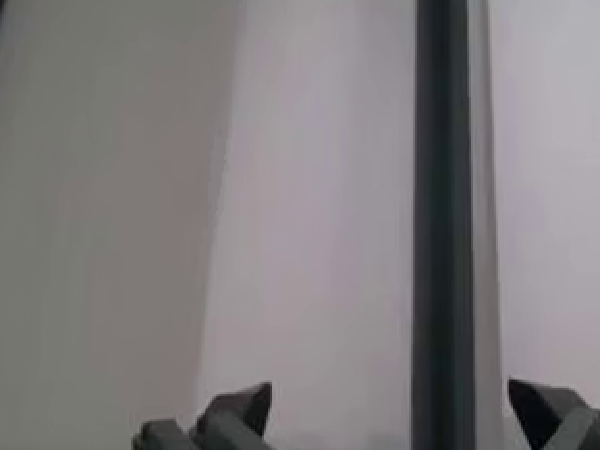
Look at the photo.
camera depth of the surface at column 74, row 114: 138.8 centimetres.
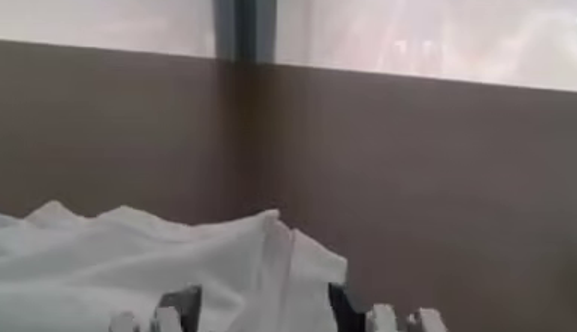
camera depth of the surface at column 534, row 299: 29.2 centimetres.
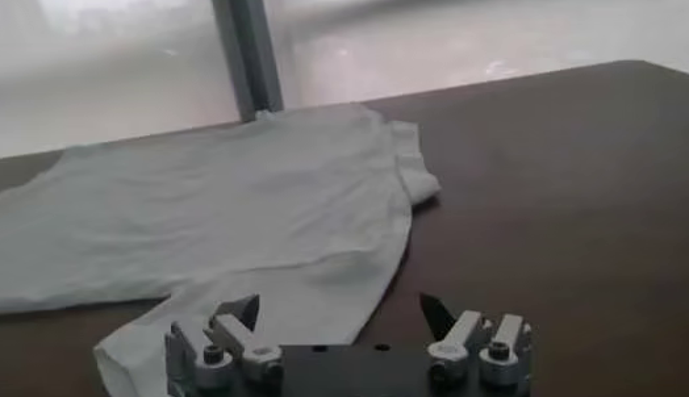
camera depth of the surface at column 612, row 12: 84.7 centimetres.
